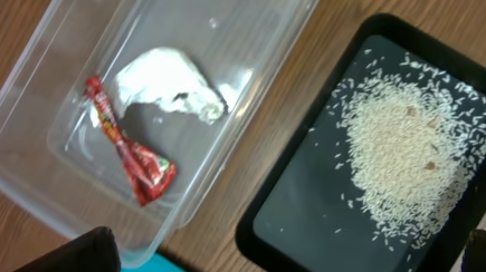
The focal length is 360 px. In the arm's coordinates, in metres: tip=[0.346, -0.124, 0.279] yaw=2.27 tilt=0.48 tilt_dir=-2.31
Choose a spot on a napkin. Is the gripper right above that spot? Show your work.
Napkin: pixel (169, 84)
Going straight down, the gripper lands at: (307, 161)
Offset right in the picture ≈ -0.137 m
Offset up in the picture ≈ 0.078 m
Picture right, in the arm's axes = (cos(yaw), sin(yaw)) = (cos(2.27), sin(2.27)) = (-0.644, 0.765)
Picture up, in the arm's axes = (-sin(yaw), cos(yaw)) = (-0.765, -0.644)
Move = offset right × picture right + offset up × picture up = -0.137 × (-0.644, 0.765) + 0.078 × (-0.765, -0.644) = (0.029, -0.155) m
Goal = tip + move = (0.346, -0.124) + (0.029, -0.155) = (0.375, -0.279) m
Distance to move = √(0.029² + (-0.155)²) = 0.158 m
Lined up (within 0.02 m)? 0.158 ≥ 0.02, so no
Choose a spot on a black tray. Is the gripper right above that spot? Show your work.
Black tray: pixel (292, 219)
Going straight down, the gripper lands at: (307, 161)
Offset right in the picture ≈ -0.015 m
Offset up in the picture ≈ -0.060 m
Picture right, in the arm's axes = (cos(yaw), sin(yaw)) = (cos(2.27), sin(2.27)) = (-0.644, 0.765)
Picture up, in the arm's axes = (-sin(yaw), cos(yaw)) = (-0.765, -0.644)
Move = offset right × picture right + offset up × picture up = -0.015 × (-0.644, 0.765) + (-0.060) × (-0.765, -0.644) = (0.056, 0.027) m
Goal = tip + move = (0.346, -0.124) + (0.056, 0.027) = (0.402, -0.097) m
Distance to move = √(0.056² + 0.027²) = 0.062 m
Lined up (within 0.02 m)? 0.062 ≥ 0.02, so no
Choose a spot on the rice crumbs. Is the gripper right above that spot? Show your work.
Rice crumbs: pixel (415, 157)
Going straight down, the gripper lands at: (307, 161)
Offset right in the picture ≈ 0.110 m
Offset up in the picture ≈ 0.007 m
Picture right, in the arm's axes = (cos(yaw), sin(yaw)) = (cos(2.27), sin(2.27)) = (-0.644, 0.765)
Picture up, in the arm's axes = (-sin(yaw), cos(yaw)) = (-0.765, -0.644)
Move = offset right × picture right + offset up × picture up = 0.110 × (-0.644, 0.765) + 0.007 × (-0.765, -0.644) = (-0.076, 0.080) m
Goal = tip + move = (0.346, -0.124) + (-0.076, 0.080) = (0.270, -0.044) m
Distance to move = √((-0.076)² + 0.080²) = 0.110 m
Lined up (within 0.02 m)? 0.110 ≥ 0.02, so no
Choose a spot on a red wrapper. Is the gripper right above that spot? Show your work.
Red wrapper: pixel (131, 145)
Going straight down, the gripper lands at: (307, 161)
Offset right in the picture ≈ -0.177 m
Offset up in the picture ≈ 0.015 m
Picture right, in the arm's axes = (cos(yaw), sin(yaw)) = (cos(2.27), sin(2.27)) = (-0.644, 0.765)
Picture up, in the arm's axes = (-sin(yaw), cos(yaw)) = (-0.765, -0.644)
Move = offset right × picture right + offset up × picture up = -0.177 × (-0.644, 0.765) + 0.015 × (-0.765, -0.644) = (0.103, -0.145) m
Goal = tip + move = (0.346, -0.124) + (0.103, -0.145) = (0.449, -0.269) m
Distance to move = √(0.103² + (-0.145)²) = 0.178 m
Lined up (within 0.02 m)? 0.178 ≥ 0.02, so no
